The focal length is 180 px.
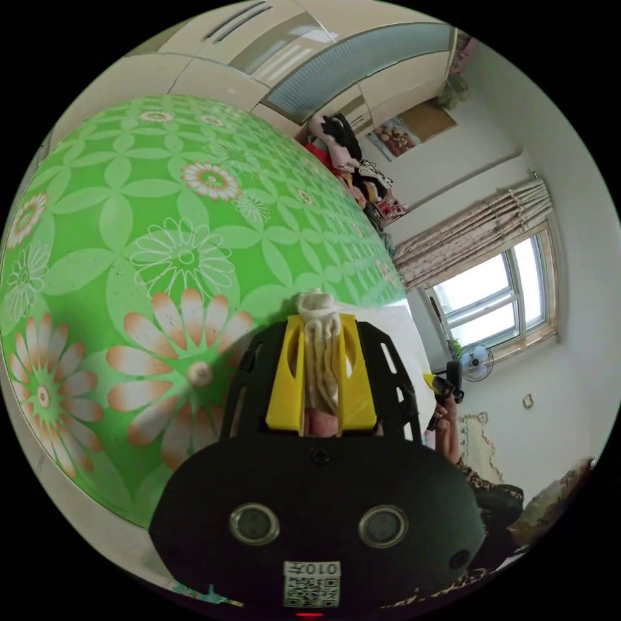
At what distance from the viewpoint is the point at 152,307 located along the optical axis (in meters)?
0.092

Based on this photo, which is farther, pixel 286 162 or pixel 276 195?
pixel 286 162

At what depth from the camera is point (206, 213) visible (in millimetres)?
144

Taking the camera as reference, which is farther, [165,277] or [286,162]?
[286,162]

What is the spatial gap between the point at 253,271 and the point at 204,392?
0.115 meters

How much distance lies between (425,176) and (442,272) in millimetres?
1051

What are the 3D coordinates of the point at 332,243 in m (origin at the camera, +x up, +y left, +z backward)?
(0.140, -0.037, -0.331)

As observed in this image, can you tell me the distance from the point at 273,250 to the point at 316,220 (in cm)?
17.2

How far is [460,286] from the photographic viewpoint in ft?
6.251

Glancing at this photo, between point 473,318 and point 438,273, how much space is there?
109.5 cm

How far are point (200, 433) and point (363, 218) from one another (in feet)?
2.768

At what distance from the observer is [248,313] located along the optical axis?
14.8 centimetres

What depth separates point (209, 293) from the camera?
128 millimetres

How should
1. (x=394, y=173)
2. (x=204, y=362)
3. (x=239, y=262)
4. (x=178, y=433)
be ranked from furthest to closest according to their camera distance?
(x=394, y=173) > (x=239, y=262) > (x=204, y=362) > (x=178, y=433)

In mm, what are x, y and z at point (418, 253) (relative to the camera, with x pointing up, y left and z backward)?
(643, -1069, -1591)

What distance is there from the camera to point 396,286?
0.660 metres

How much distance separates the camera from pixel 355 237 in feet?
1.532

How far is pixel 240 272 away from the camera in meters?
0.156

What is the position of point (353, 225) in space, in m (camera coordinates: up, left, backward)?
(0.284, -0.126, -0.516)

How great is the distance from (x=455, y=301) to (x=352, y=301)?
2.568 metres

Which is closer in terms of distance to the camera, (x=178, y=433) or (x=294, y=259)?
(x=178, y=433)

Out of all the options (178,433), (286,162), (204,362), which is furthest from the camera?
(286,162)

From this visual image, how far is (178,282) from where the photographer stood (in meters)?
0.110
